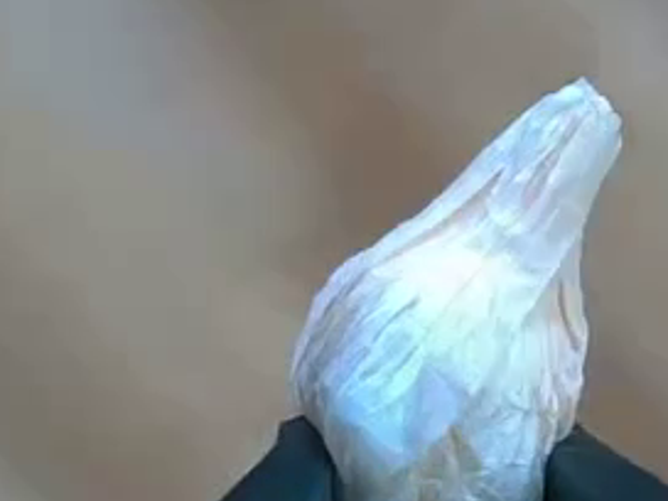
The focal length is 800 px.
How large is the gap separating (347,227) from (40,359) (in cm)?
9.5

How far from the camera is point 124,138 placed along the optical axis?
0.716ft

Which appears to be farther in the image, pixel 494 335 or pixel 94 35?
pixel 94 35

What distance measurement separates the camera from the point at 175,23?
214mm

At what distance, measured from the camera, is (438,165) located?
211 millimetres

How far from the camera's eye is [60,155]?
220mm

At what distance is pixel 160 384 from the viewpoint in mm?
224

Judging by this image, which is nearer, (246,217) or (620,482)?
(620,482)

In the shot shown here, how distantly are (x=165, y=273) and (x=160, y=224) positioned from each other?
0.013 m

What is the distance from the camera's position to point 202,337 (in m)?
0.222

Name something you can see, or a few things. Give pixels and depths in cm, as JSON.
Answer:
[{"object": "white garlic bulb", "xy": [455, 396], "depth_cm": 9.0}]

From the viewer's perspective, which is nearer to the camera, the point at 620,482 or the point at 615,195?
the point at 620,482

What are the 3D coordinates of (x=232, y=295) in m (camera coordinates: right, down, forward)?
(-0.027, 0.013, 0.220)

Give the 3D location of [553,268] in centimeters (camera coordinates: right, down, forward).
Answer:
(2.8, 0.2, 9.9)

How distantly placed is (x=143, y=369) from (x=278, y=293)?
44 millimetres

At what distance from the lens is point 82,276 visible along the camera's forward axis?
223mm

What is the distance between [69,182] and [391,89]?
90 mm

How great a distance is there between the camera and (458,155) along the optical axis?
21.0cm
